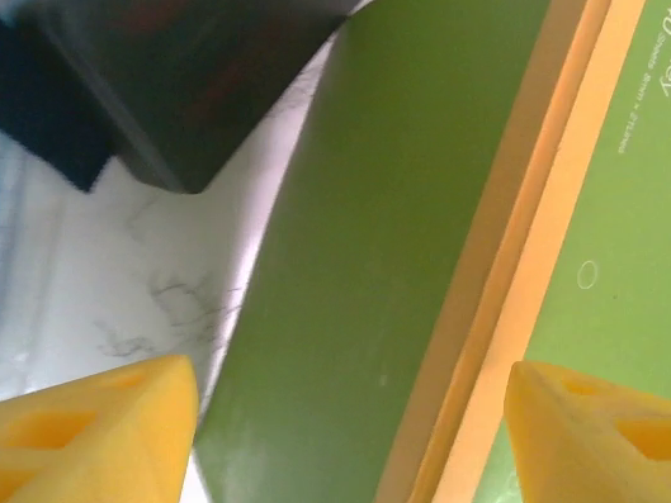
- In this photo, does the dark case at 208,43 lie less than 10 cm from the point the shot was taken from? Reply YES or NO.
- NO.
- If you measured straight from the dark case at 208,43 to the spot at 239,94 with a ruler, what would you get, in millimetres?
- About 21 mm.
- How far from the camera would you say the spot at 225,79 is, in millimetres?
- About 164 mm.
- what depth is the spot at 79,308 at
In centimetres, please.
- About 17.2 cm.
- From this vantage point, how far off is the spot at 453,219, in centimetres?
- About 11.9 cm.
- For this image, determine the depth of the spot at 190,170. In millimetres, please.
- About 162 mm.
